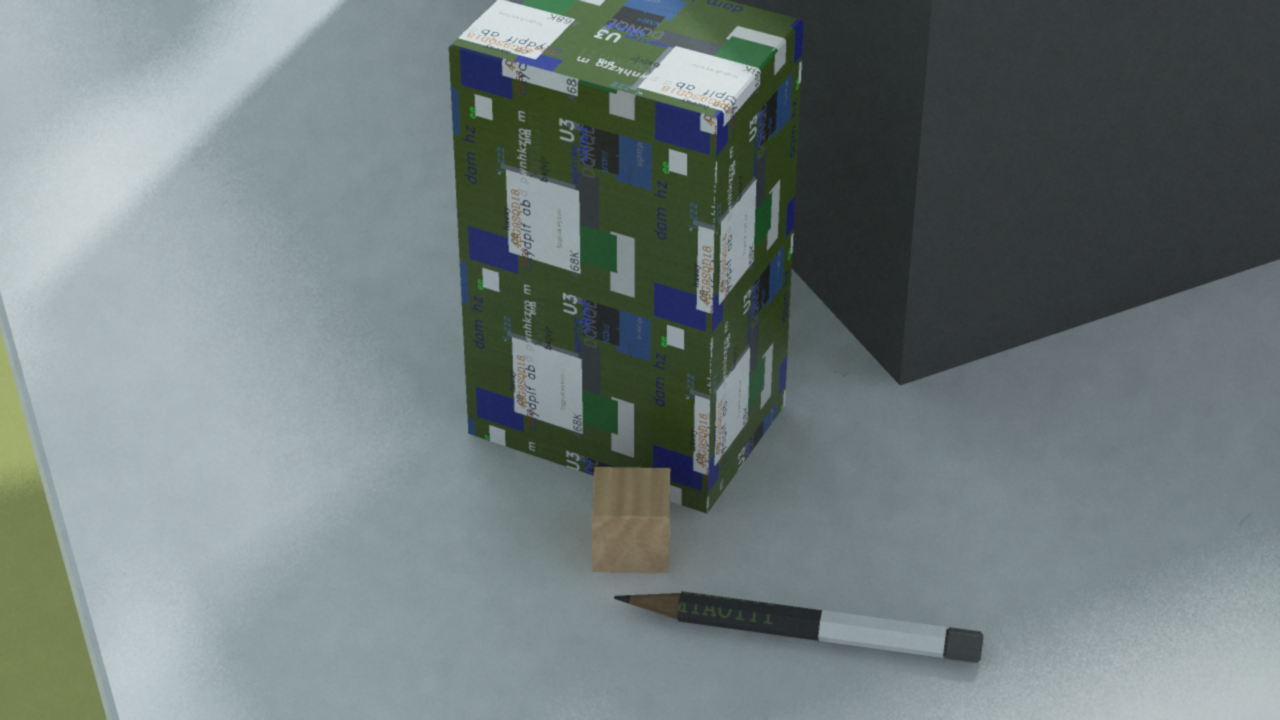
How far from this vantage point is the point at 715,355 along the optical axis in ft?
2.736

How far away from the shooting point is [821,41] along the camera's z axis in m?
0.906

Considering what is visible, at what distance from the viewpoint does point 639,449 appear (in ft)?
2.854

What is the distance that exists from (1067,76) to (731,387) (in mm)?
156

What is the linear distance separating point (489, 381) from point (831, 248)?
0.144 metres

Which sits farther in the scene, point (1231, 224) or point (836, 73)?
point (1231, 224)

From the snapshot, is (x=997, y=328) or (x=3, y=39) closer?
(x=997, y=328)

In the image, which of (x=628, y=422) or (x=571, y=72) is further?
(x=628, y=422)

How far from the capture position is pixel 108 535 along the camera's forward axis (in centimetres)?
86.5

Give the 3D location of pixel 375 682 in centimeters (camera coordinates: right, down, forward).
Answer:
(-8.3, 10.1, 81.2)

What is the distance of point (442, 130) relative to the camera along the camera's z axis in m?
1.054

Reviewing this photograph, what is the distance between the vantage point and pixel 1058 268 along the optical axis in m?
0.931

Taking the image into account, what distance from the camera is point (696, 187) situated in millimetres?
793

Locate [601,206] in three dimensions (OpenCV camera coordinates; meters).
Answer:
(-0.012, -0.048, 0.815)

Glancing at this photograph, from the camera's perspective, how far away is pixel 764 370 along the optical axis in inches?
34.83

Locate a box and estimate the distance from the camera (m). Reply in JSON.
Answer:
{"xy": [627, 230], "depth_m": 0.816}

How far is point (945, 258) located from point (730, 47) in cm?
13.7

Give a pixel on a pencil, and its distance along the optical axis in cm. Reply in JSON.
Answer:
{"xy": [814, 624], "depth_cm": 82.1}

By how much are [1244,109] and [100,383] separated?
1.377 feet
